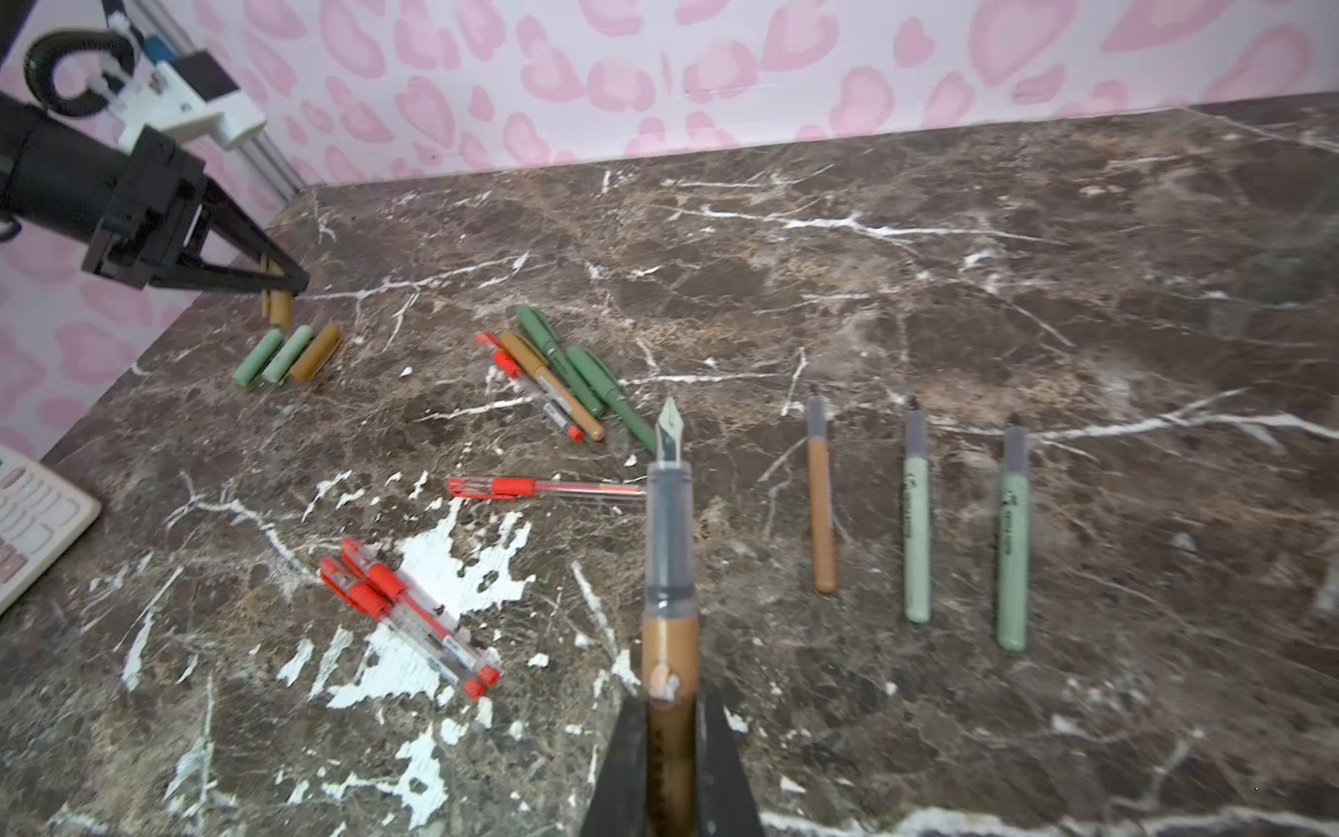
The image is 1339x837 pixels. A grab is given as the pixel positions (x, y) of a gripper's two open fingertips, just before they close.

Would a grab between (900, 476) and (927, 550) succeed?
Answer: No

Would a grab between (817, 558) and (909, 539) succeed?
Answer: No

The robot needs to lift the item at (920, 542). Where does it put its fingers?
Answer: [[881, 492], [948, 501]]

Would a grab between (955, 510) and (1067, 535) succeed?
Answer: Yes

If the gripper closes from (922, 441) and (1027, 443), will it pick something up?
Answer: No

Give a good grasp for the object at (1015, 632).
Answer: [[973, 517], [1047, 536]]

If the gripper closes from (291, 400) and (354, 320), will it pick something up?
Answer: Yes

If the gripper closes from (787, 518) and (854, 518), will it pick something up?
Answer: Yes

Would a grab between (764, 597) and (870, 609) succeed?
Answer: No

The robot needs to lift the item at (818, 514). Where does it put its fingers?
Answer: [[789, 483], [847, 484]]

